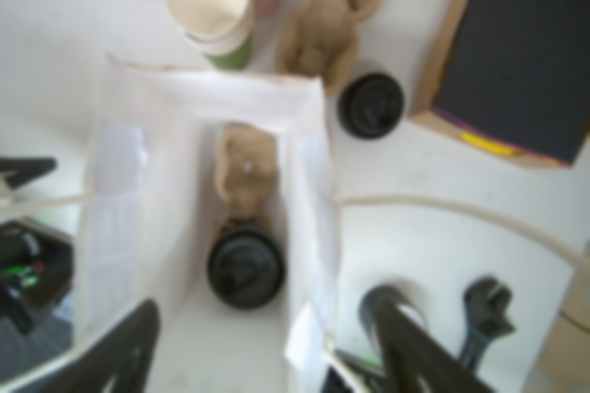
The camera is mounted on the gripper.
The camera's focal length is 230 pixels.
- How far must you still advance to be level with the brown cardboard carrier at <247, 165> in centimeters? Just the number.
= 24.0
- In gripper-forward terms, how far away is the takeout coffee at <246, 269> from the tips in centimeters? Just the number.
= 12.4
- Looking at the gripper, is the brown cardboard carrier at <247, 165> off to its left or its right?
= left
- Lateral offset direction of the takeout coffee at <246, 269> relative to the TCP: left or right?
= left
